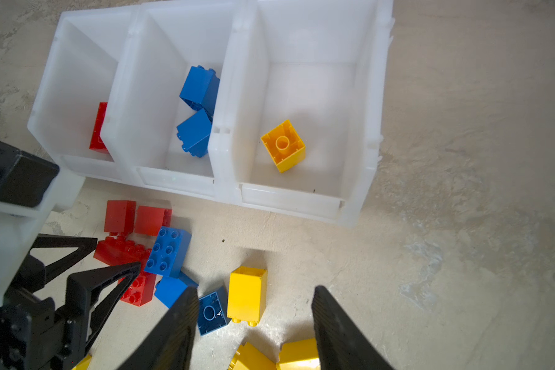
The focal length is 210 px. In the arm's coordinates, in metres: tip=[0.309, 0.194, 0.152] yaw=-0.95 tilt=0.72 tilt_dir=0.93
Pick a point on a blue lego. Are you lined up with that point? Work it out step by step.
Blue lego: pixel (212, 319)
Where the gripper would land, going straight down: (286, 259)
Error right in the picture: about -0.076 m
Error up in the picture: about -0.055 m
Picture right, in the arm's axes = (cos(yaw), sin(yaw)) = (cos(-0.95), sin(-0.95)) = (0.582, -0.813)
Picture up, in the arm's axes = (-sin(yaw), cos(yaw)) = (0.813, 0.582)
Move = error right * picture right + error up * picture up = -0.076 * (0.582, -0.813) + (-0.055) * (0.813, 0.582) = (-0.089, 0.030) m
Goal = tip + move = (0.309, 0.194) + (-0.089, 0.030) = (0.220, 0.224) m
Distance to move = sqrt((-0.089)^2 + 0.030^2) = 0.094 m
Lined up (within 0.02 m)? 0.094 >= 0.02, so no
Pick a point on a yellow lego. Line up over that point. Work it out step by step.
Yellow lego: pixel (282, 141)
Where the gripper would land, going straight down: (286, 259)
Error right in the picture: about 0.004 m
Error up in the picture: about 0.108 m
Picture right, in the arm's axes = (cos(yaw), sin(yaw)) = (cos(-0.95), sin(-0.95)) = (0.582, -0.813)
Picture up, in the arm's axes = (-sin(yaw), cos(yaw)) = (0.813, 0.582)
Move = error right * picture right + error up * picture up = 0.004 * (0.582, -0.813) + 0.108 * (0.813, 0.582) = (0.090, 0.060) m
Goal = tip + move = (0.309, 0.194) + (0.090, 0.060) = (0.399, 0.254) m
Distance to move = sqrt(0.090^2 + 0.060^2) = 0.108 m
Already lined up (within 0.02 m)? 0.108 >= 0.02, so no
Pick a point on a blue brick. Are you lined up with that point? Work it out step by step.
Blue brick: pixel (171, 244)
Where the gripper would land, going straight down: (286, 259)
Error right in the picture: about -0.126 m
Error up in the picture: about 0.015 m
Picture right, in the arm's axes = (cos(yaw), sin(yaw)) = (cos(-0.95), sin(-0.95)) = (0.582, -0.813)
Picture up, in the arm's axes = (-sin(yaw), cos(yaw)) = (0.813, 0.582)
Move = error right * picture right + error up * picture up = -0.126 * (0.582, -0.813) + 0.015 * (0.813, 0.582) = (-0.061, 0.111) m
Goal = tip + move = (0.309, 0.194) + (-0.061, 0.111) = (0.248, 0.305) m
Distance to move = sqrt((-0.061)^2 + 0.111^2) = 0.127 m
Lined up (within 0.02 m)? 0.127 >= 0.02, so no
